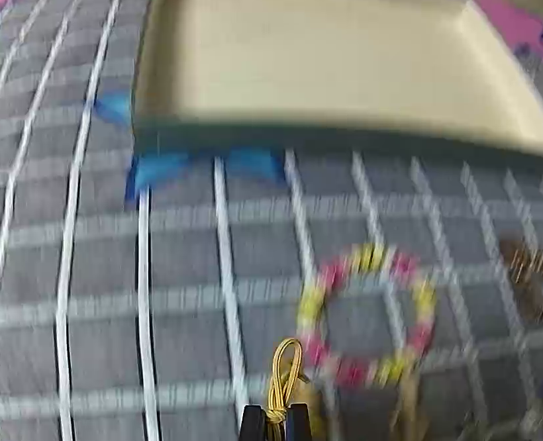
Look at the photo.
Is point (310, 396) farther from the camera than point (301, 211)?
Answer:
nope
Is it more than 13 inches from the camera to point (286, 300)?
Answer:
nope
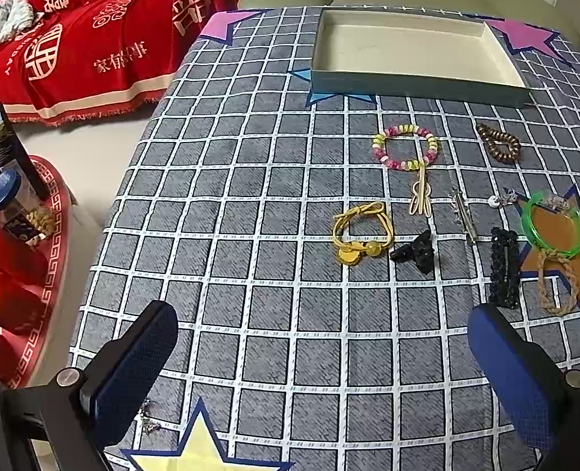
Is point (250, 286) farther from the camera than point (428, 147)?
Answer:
nope
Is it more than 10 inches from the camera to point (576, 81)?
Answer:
yep
